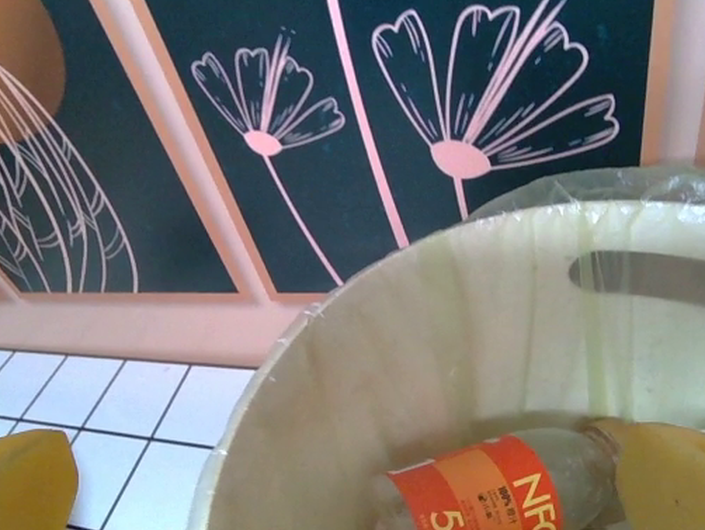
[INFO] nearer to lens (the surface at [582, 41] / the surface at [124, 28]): The surface at [582, 41]
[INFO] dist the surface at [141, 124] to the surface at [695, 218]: 386 millimetres
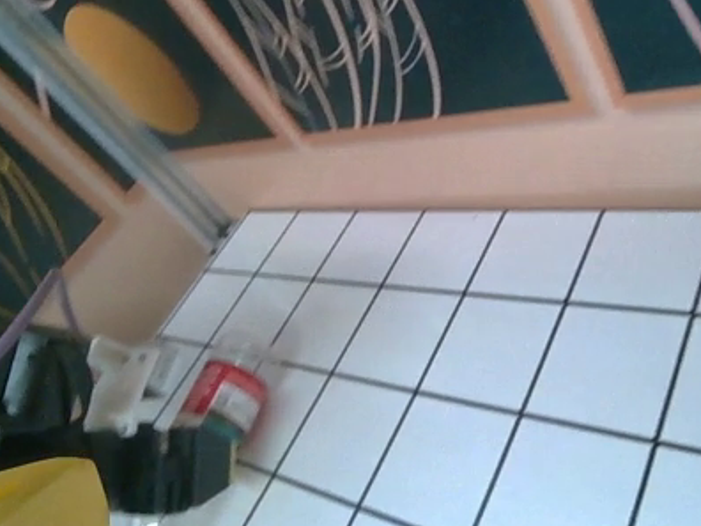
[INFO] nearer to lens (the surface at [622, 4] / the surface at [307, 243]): The surface at [622, 4]
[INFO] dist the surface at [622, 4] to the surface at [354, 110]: 285 millimetres
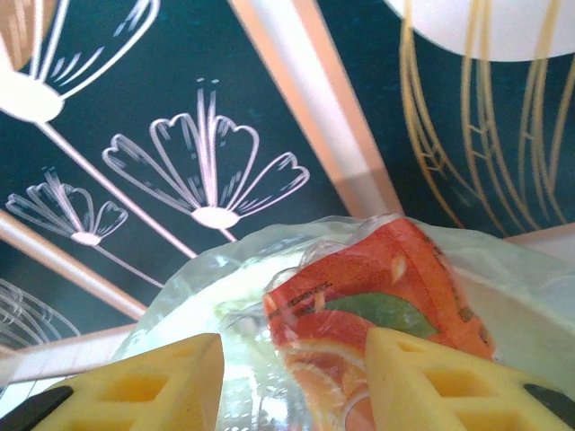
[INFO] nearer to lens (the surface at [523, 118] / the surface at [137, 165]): The surface at [523, 118]
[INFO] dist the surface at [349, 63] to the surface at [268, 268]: 135 millimetres
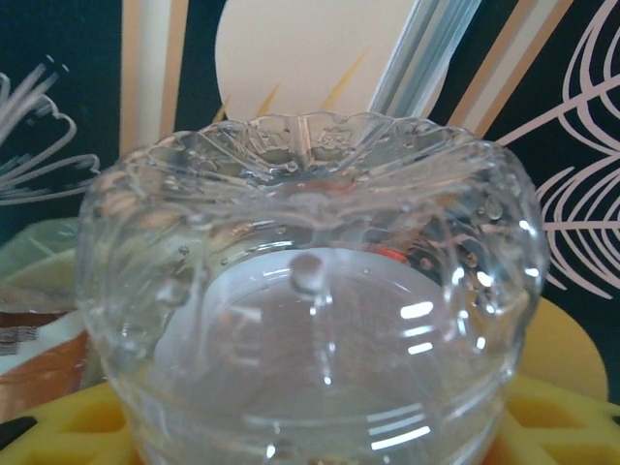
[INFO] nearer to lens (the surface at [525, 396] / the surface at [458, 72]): The surface at [525, 396]
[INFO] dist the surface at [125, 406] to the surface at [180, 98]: 299 millimetres
